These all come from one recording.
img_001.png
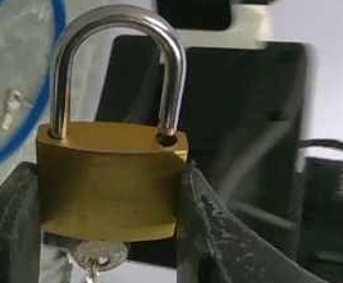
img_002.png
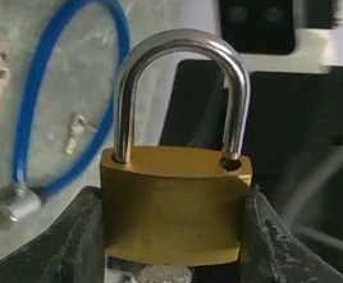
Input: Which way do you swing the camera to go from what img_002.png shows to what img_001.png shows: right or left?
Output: right
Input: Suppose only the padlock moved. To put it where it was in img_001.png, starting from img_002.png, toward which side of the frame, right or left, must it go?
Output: left
